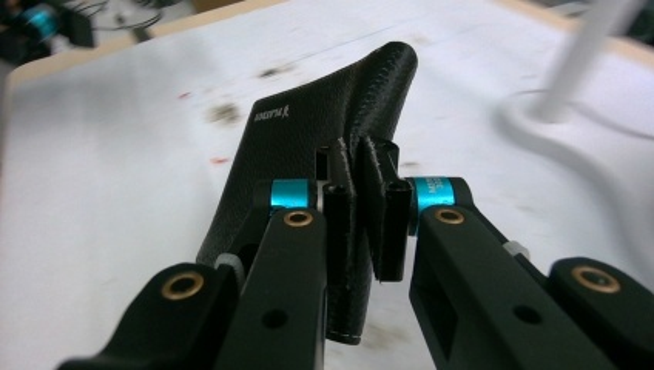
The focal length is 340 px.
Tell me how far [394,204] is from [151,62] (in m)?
0.35

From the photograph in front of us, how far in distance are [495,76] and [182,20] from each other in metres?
0.36

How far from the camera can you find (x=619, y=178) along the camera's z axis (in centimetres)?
19.8

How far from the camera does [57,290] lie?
18.6cm

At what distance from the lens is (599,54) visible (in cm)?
19.7

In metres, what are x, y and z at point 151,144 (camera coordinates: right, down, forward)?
(-0.137, -0.032, 0.261)

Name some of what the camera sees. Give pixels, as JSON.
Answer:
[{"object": "wallet", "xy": [309, 147]}]

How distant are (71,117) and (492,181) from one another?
343 mm

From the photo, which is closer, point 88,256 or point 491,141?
point 88,256

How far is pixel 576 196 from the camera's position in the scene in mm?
206

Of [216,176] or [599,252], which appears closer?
[599,252]

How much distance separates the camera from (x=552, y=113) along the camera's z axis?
0.748 feet

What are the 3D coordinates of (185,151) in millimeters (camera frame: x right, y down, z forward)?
(-106, -25, 253)

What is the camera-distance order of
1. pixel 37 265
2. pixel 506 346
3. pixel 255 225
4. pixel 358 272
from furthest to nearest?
pixel 37 265 > pixel 358 272 > pixel 255 225 > pixel 506 346

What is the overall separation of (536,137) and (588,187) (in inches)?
1.74

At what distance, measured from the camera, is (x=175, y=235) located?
20.5cm

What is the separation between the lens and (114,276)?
190 mm

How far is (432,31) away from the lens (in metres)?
0.35
